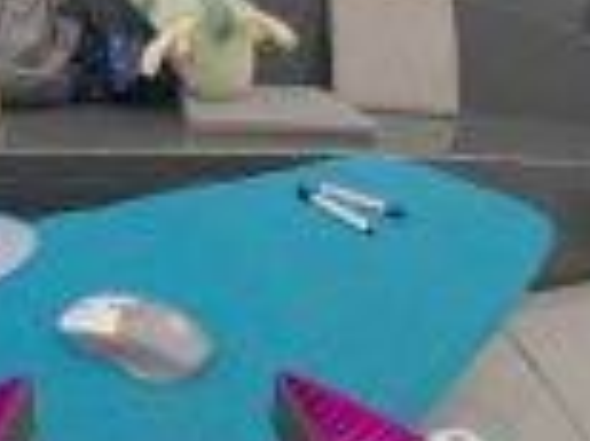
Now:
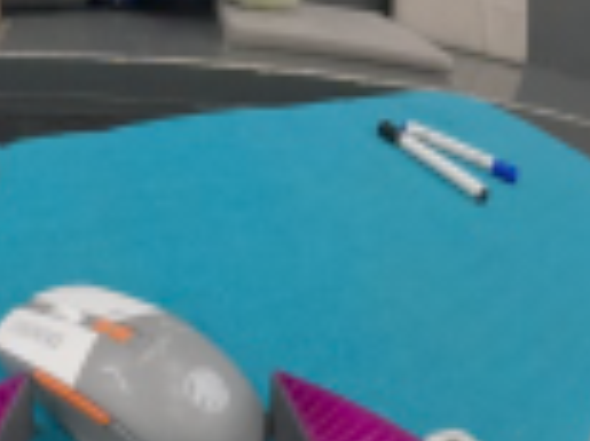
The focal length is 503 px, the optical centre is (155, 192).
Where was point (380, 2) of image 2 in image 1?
[323, 77]
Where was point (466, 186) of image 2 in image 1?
[358, 226]
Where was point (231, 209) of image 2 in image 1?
[192, 252]
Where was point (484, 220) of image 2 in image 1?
[374, 249]
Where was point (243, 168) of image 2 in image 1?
[199, 227]
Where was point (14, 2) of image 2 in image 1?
[11, 101]
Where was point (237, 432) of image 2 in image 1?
[194, 343]
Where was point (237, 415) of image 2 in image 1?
[193, 336]
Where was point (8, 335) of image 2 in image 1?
[75, 313]
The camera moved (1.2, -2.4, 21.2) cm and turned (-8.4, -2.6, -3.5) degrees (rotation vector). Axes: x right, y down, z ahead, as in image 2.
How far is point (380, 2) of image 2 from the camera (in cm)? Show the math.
Same point in image 1: (323, 77)
Lens distortion: too large to triangulate
Depth ≈ 120.1 cm
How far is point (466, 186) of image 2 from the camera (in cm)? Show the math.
Same point in image 1: (358, 226)
Lens distortion: too large to triangulate
Depth ≈ 39.0 cm
